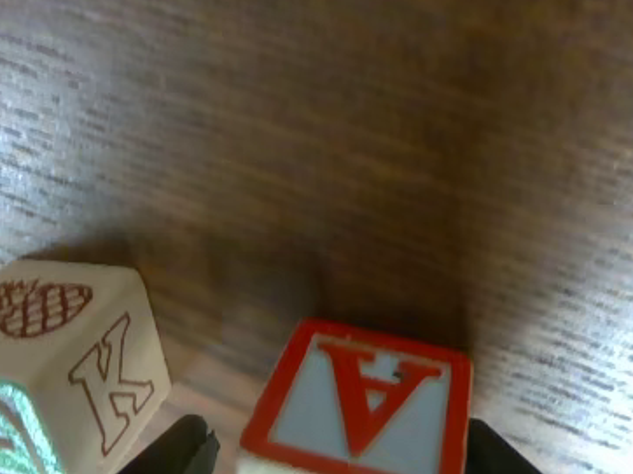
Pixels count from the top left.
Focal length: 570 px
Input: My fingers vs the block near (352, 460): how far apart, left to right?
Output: Right 0.3 cm.
